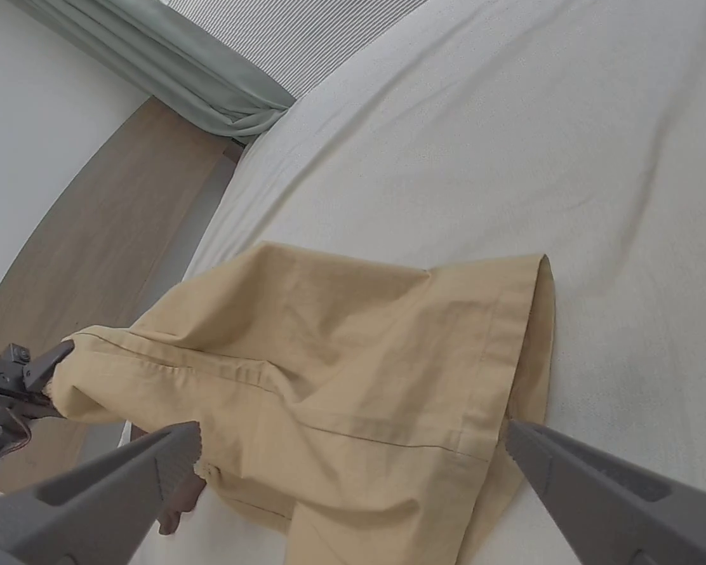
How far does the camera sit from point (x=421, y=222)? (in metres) 0.321 m
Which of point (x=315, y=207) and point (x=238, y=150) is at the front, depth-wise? point (x=315, y=207)
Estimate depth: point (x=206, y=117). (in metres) 1.141 m
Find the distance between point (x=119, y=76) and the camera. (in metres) 1.055 m
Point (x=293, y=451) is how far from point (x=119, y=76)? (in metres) 1.605 m
